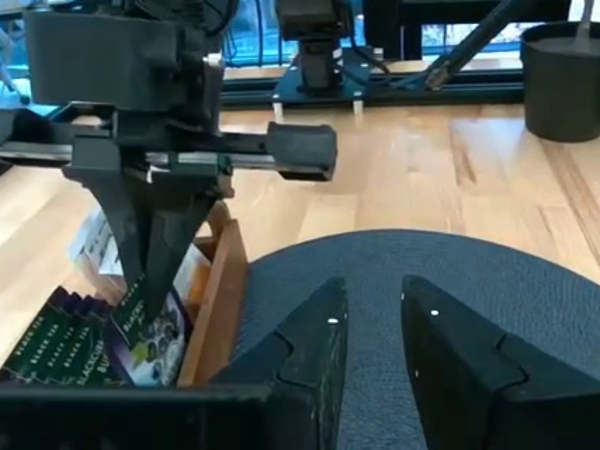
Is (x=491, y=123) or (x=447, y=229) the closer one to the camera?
(x=447, y=229)

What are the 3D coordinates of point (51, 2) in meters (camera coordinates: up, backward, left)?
(0.841, -1.769, 0.936)

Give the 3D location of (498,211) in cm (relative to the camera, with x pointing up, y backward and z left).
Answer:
(1.2, -39.1, -17.6)

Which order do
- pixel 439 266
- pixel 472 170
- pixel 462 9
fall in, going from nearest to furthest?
1. pixel 439 266
2. pixel 472 170
3. pixel 462 9

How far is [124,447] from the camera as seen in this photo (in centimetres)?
3.8

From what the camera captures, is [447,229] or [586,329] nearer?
[586,329]

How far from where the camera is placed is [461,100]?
56.6 centimetres

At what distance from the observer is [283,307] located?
1.088 feet

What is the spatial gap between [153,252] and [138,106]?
3.16 inches

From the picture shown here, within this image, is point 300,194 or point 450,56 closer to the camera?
point 300,194

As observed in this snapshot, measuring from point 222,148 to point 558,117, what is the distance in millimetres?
391

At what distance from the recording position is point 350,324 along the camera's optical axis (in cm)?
31.1

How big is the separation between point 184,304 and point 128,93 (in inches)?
5.38

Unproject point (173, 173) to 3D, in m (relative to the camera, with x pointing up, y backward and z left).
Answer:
(0.024, -0.222, 0.060)

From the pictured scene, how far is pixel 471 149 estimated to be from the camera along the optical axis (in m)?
0.480

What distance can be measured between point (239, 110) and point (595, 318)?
0.494 m

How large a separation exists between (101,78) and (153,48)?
0.023 meters

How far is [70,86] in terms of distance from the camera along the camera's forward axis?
0.584 ft

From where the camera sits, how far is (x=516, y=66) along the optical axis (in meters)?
0.594

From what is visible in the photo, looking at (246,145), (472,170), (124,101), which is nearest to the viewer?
(124,101)

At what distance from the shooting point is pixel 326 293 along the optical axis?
0.305ft

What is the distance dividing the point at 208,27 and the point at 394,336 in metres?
0.215

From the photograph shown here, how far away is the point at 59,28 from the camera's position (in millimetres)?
171
